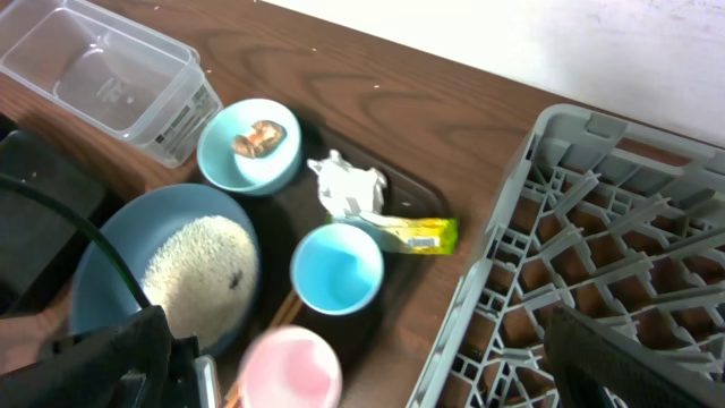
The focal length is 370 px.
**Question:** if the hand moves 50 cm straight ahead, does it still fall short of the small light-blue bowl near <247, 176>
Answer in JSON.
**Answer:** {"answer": false}

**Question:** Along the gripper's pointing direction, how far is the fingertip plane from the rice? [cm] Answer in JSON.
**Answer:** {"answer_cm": 26.6}

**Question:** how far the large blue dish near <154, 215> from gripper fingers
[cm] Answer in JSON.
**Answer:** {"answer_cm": 40.3}

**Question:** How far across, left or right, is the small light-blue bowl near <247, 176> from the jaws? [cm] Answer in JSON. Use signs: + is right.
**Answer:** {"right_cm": -14.1}

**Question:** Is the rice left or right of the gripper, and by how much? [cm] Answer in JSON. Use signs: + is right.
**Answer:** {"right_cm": -18.1}

